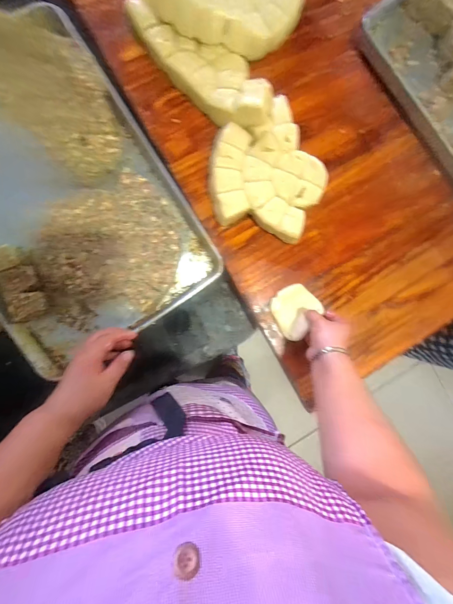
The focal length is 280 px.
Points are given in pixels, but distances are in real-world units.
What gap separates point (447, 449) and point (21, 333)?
2.115 metres

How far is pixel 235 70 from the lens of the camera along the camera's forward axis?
1.765 ft

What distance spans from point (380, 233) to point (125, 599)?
2.216ft

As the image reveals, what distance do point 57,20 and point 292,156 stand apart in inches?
19.67

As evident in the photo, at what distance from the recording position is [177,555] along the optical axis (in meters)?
0.164

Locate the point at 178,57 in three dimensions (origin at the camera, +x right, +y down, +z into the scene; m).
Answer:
(-0.088, -0.446, 0.516)

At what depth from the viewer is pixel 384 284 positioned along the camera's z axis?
24.17 inches

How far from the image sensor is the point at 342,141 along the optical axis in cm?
59.9

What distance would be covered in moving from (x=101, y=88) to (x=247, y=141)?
286 millimetres

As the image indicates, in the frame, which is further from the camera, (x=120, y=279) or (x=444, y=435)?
(x=444, y=435)

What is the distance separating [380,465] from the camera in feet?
1.130

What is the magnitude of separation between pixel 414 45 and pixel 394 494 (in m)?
0.884

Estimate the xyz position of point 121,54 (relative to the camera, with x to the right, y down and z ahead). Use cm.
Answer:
(-19.9, -47.0, 53.9)

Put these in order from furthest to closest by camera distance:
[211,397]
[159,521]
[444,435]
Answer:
[444,435] → [211,397] → [159,521]

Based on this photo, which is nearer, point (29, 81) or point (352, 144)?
point (29, 81)

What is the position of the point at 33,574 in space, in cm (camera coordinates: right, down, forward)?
(-11.2, 15.9, 16.5)

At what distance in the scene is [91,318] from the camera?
567 mm

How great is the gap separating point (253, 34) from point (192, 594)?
2.483 ft

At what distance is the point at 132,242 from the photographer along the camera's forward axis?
52.9 centimetres

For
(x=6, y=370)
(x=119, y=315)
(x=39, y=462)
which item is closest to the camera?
(x=39, y=462)

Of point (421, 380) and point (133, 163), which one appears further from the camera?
point (421, 380)

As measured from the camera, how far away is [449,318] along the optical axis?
2.067 feet

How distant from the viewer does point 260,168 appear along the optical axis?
0.535m
